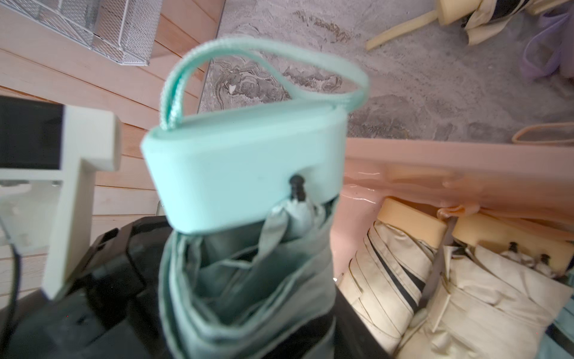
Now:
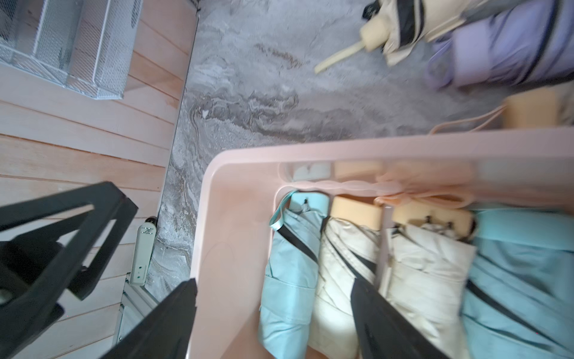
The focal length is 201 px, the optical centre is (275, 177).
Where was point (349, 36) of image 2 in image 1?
[415, 5]
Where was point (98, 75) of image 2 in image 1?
[124, 39]
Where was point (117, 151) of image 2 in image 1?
[141, 122]
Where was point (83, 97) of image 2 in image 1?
[109, 62]
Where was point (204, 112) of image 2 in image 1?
[231, 87]
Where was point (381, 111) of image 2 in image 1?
[448, 102]
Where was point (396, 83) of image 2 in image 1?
[474, 67]
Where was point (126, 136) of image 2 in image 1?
[150, 106]
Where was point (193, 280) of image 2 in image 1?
moved
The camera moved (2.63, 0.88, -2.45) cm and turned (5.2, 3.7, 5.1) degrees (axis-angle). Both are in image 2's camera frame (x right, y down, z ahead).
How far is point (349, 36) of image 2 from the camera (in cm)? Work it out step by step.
In image 1: (415, 5)
Lens distortion: small, but non-square pixels can throw off triangulation
Depth by eye ≈ 28.0 cm
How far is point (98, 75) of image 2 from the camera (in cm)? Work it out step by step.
In image 1: (124, 39)
Lens distortion: small, but non-square pixels can throw off triangulation
Depth by eye ≈ 35.9 cm
